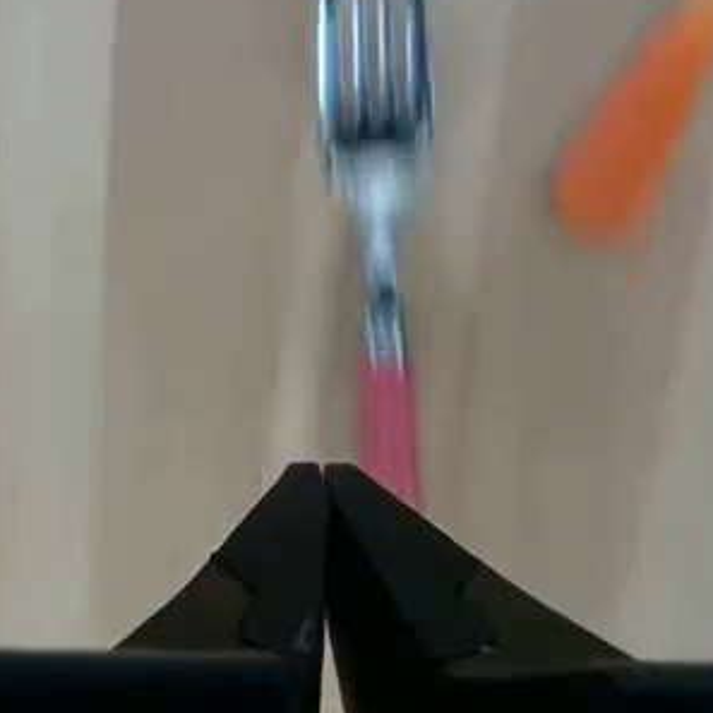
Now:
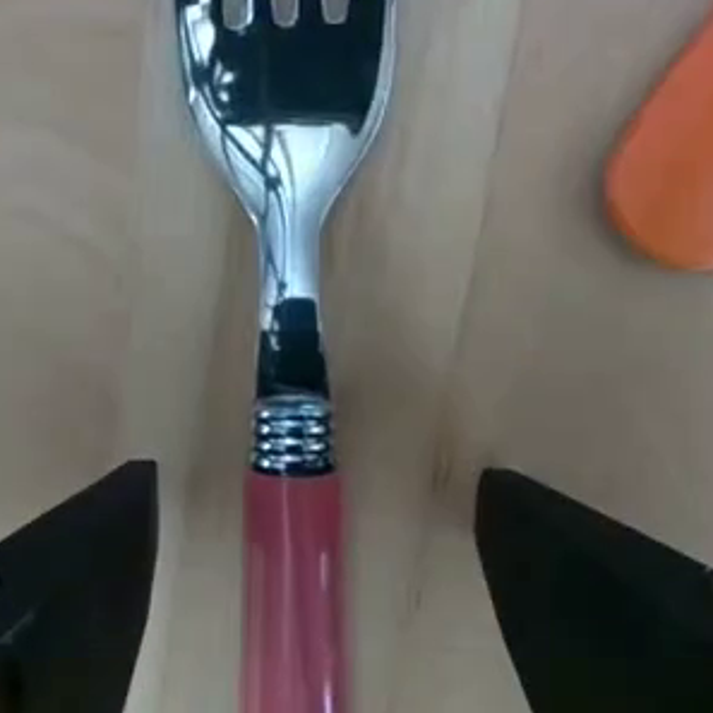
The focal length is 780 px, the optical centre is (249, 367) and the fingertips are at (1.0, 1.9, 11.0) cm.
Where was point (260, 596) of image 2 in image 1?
[371, 420]
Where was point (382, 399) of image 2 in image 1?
[434, 323]
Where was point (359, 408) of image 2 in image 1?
[421, 329]
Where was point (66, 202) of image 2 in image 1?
[249, 213]
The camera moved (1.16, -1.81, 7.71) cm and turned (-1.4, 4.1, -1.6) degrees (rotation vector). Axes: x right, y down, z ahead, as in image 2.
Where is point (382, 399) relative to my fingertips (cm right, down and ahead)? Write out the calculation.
Match in image 1: (434, 323)
Lens distortion: small
Without the rotation = (434, 323) rotated by (1.4, -4.1, 1.6) degrees = (378, 309)
Disparity in y = 309 - 399 = -90 px
Pixels from centre = 309 - 367 = -58 px
Depth = (focal length · move down - pixels from centre · move ahead) / disparity = (780 · (-1.81) - (-58) · 7.71) / (-90) = (-1411.8 - (-447.18)) / (-90) = -964.62 / (-90) = 10.7 cm
Right of the camera = (x - centre x) · depth / focal length = (382 - 249) · 10.7 / 780 = 1.8 cm
Down from the camera = (y - centre y) · depth / focal length = (399 - 367) · 10.7 / 780 = 0.4 cm
Offset = (right, down, depth) - fingertips = (1.8, 0.4, 10.7) - (1.0, 1.9, 11.0) = (0.8, -1.5, -0.3) cm
Between the fingers? maybe
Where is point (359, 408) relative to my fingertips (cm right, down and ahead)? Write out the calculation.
Match in image 1: (421, 329)
Lens distortion: small
Without the rotation = (421, 329) rotated by (1.4, -4.1, 1.6) degrees = (365, 314)
Disparity in y = 314 - 408 = -94 px
Pixels from centre = 314 - 367 = -53 px
Depth = (focal length · move down - pixels from centre · move ahead) / disparity = (780 · (-1.81) - (-53) · 7.71) / (-94) = (-1411.8 - (-408.63)) / (-94) = -1003.17 / (-94) = 10.7 cm
Right of the camera = (x - centre x) · depth / focal length = (359 - 249) · 10.7 / 780 = 1.5 cm
Down from the camera = (y - centre y) · depth / focal length = (408 - 367) · 10.7 / 780 = 0.6 cm
Offset = (right, down, depth) - fingertips = (1.5, 0.6, 10.7) - (1.0, 1.9, 11.0) = (0.5, -1.3, -0.3) cm
Between the fingers? maybe
